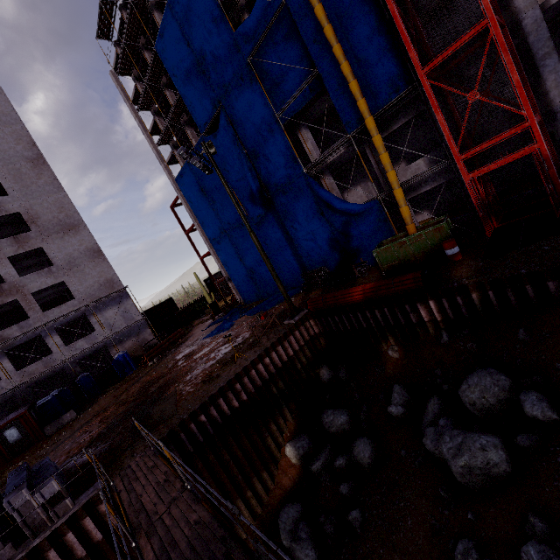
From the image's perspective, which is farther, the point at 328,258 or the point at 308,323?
the point at 328,258

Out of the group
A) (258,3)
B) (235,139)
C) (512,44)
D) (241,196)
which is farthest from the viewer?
(241,196)

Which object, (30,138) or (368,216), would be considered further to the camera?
(30,138)

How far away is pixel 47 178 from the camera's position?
30.5 metres

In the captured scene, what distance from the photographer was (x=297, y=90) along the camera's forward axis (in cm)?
1725

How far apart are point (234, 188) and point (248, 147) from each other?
13.0 feet

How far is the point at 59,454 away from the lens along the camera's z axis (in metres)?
15.4

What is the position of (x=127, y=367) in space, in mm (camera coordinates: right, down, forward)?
(-15959, 9191, 29266)

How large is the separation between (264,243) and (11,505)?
21000 millimetres

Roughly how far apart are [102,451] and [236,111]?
74.0 feet

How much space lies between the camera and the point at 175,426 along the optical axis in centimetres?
1134

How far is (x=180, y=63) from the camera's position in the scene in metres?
22.6

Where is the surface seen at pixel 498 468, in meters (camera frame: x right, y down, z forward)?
(5.23, 4.51, 6.70)

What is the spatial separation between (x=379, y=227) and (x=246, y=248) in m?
14.0

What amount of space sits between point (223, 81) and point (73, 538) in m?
25.7

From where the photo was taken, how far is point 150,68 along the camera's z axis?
25.5 meters

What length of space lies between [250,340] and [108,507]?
11.3 meters

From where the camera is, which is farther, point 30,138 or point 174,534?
point 30,138

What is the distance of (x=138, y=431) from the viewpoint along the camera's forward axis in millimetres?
12508

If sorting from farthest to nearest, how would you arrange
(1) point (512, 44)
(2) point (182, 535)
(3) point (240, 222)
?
(3) point (240, 222) → (1) point (512, 44) → (2) point (182, 535)

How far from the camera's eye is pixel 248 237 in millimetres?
26734

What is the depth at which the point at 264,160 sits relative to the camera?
21.3 metres

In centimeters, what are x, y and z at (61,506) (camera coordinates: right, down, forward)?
(-711, 737, 912)
